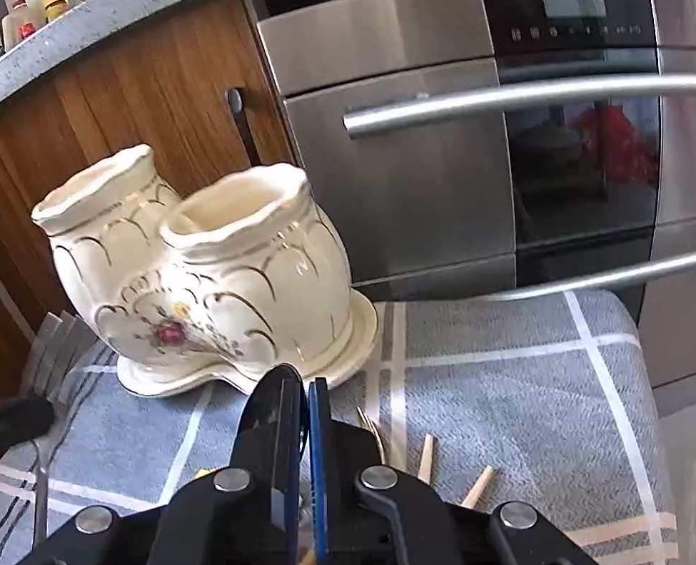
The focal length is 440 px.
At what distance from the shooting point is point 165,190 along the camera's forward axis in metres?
0.23

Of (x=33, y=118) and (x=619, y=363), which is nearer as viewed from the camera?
(x=619, y=363)

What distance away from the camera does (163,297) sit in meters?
0.22

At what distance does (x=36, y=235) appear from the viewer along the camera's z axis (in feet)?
1.47

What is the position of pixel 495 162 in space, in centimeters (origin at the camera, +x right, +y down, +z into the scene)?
(14.5, -11.6, 40.2)

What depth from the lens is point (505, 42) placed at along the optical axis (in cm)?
33.7

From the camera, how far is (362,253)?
46.4cm

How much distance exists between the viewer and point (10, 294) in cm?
50.1

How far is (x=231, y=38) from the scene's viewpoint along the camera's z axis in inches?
13.31

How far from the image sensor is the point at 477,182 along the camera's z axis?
1.365 feet

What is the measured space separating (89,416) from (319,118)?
1.050 feet

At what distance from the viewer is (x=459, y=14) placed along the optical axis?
12.81 inches

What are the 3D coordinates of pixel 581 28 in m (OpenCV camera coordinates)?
(0.228, -0.236, 0.321)

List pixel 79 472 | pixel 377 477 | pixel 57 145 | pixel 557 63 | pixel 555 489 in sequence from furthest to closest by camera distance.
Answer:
pixel 57 145 → pixel 557 63 → pixel 79 472 → pixel 555 489 → pixel 377 477

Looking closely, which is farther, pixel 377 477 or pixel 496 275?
pixel 496 275

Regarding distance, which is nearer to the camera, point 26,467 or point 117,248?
point 117,248

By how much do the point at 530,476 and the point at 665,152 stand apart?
0.41 meters

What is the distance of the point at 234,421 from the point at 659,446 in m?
0.24

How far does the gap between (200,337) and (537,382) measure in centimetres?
18.5

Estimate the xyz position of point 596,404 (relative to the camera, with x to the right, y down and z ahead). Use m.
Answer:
(0.131, 0.062, 0.196)

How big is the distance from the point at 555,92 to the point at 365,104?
17.1 cm

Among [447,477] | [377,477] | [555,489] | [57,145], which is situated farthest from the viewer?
[57,145]

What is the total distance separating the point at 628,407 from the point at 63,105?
0.53 meters
